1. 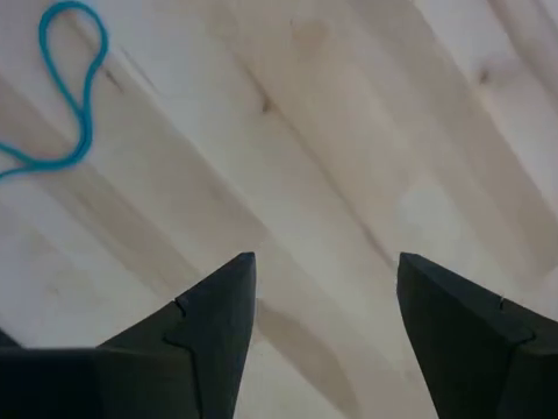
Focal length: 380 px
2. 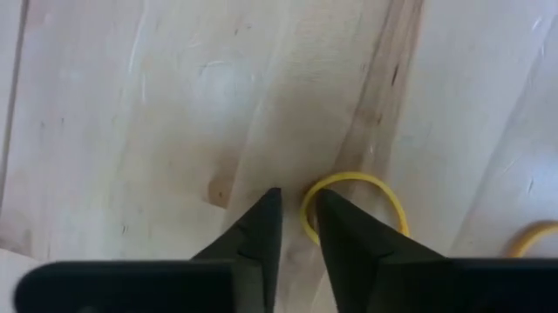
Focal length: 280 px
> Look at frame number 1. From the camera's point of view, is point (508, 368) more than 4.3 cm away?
yes
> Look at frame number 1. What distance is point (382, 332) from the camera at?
Approximately 22.4 cm.
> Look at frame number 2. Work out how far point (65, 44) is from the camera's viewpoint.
9.0 cm from the camera.
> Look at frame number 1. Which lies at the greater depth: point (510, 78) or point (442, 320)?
Point (510, 78).
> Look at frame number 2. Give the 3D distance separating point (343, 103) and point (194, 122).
It comes to 4.9 cm.
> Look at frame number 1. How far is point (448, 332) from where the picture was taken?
I'd say 7.7 cm.
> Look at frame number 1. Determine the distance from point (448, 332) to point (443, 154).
roughly 15.0 cm
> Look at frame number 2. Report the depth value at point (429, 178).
Roughly 9.5 cm from the viewpoint.
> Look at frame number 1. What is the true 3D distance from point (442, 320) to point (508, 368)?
The distance is about 2.1 cm.
